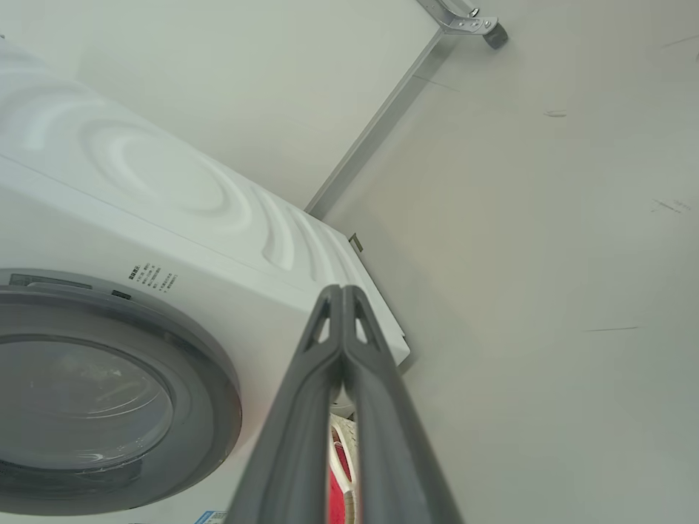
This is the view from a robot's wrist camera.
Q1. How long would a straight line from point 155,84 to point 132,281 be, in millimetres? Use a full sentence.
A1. The vector from point 155,84 to point 132,281 has a length of 630 millimetres.

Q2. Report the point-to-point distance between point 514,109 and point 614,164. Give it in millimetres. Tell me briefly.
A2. The estimated distance from point 614,164 to point 514,109 is 268 millimetres.

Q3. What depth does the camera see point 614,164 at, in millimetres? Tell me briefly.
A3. The camera's distance to point 614,164 comes out to 539 millimetres.

